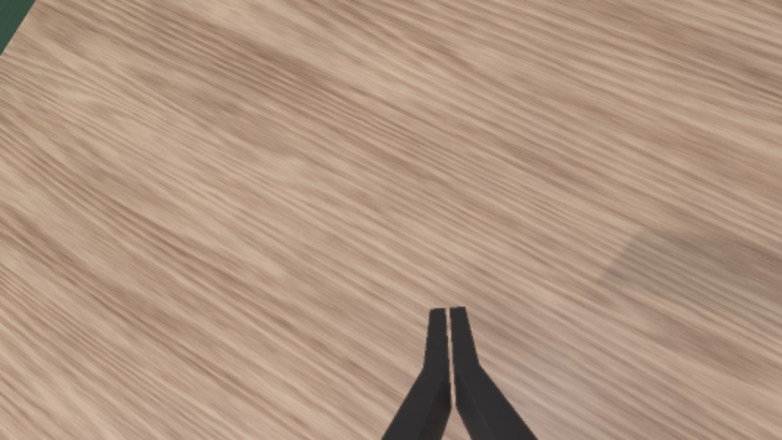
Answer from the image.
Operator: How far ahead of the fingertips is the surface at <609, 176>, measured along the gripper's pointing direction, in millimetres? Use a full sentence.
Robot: The axial distance from the jaws to the surface at <609, 176> is 66 millimetres.
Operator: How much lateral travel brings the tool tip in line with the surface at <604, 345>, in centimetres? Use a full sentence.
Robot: Relative to the jaws, the side-to-side position of the surface at <604, 345> is 5.9 centimetres right.
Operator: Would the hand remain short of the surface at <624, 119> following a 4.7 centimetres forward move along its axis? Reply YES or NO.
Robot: YES
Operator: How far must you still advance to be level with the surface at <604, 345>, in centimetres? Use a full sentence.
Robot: The remaining forward travel before the fingers are even with the surface at <604, 345> is 2.1 centimetres.
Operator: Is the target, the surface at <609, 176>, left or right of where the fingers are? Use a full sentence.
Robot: In the photo, the surface at <609, 176> is found to the right of the gripper.
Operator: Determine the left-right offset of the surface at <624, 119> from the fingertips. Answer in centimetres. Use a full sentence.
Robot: Relative to the jaws, the side-to-side position of the surface at <624, 119> is 7.3 centimetres right.
